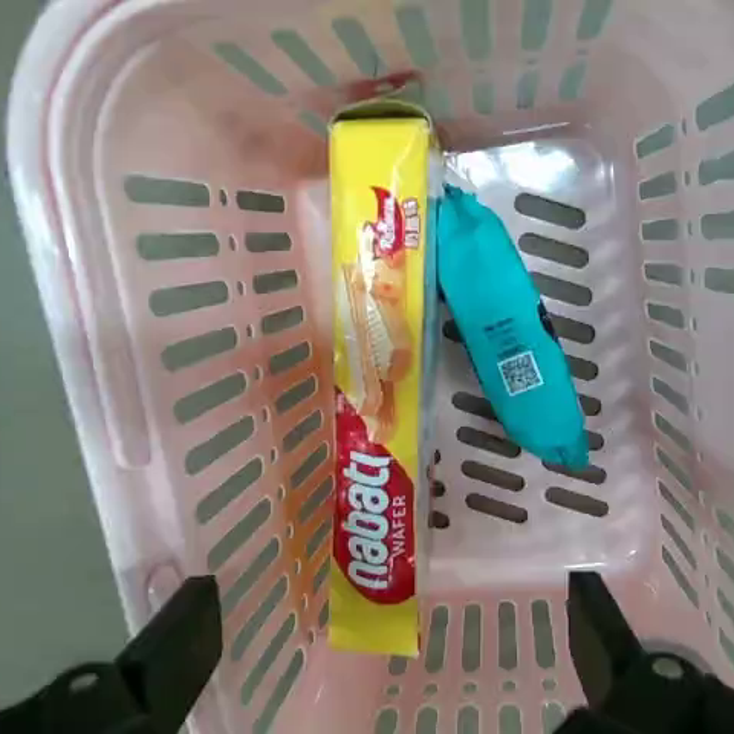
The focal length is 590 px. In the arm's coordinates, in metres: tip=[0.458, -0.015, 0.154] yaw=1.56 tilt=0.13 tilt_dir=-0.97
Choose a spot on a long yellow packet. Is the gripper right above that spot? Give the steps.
Long yellow packet: at (376, 490)
Going straight down, the gripper lands at: (429, 479)
Offset right in the picture ~ -0.017 m
Offset up in the picture ~ 0.002 m
Picture right, in the arm's axes = (cos(yaw), sin(yaw)) = (cos(1.56), sin(1.56)) = (0.011, 1.000)
Picture up, in the arm's axes = (-sin(yaw), cos(yaw)) = (-1.000, 0.011)
Move = offset right * picture right + offset up * picture up = -0.017 * (0.011, 1.000) + 0.002 * (-1.000, 0.011) = (-0.002, -0.017) m
New position = tip + move = (0.458, -0.015) + (-0.002, -0.017) = (0.456, -0.032) m
Distance to move = sqrt((-0.002)**2 + (-0.017)**2) = 0.017 m
Lined up (within 0.02 m)? 0.017 < 0.02, so yes
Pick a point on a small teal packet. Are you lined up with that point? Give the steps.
Small teal packet: at (502, 349)
Going straight down, the gripper lands at: (429, 479)
Offset right in the picture ~ 0.027 m
Offset up in the picture ~ 0.044 m
Picture right, in the arm's axes = (cos(yaw), sin(yaw)) = (cos(1.56), sin(1.56)) = (0.011, 1.000)
Picture up, in the arm's axes = (-sin(yaw), cos(yaw)) = (-1.000, 0.011)
Move = offset right * picture right + offset up * picture up = 0.027 * (0.011, 1.000) + 0.044 * (-1.000, 0.011) = (-0.044, 0.027) m
New position = tip + move = (0.458, -0.015) + (-0.044, 0.027) = (0.414, 0.012) m
Distance to move = sqrt((-0.044)**2 + 0.027**2) = 0.052 m
Lined up (within 0.02 m)? 0.052 >= 0.02, so no
